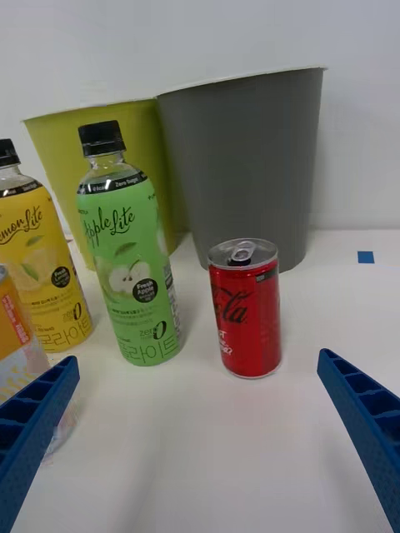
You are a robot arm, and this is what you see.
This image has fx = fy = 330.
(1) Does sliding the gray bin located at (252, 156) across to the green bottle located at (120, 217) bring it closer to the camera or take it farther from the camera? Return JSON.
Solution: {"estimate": "closer"}
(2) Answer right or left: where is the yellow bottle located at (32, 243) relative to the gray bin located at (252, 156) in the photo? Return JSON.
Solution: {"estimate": "left"}
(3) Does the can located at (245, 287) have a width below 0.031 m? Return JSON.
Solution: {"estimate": false}
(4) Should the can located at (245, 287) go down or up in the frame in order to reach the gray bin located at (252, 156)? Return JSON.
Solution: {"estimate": "up"}
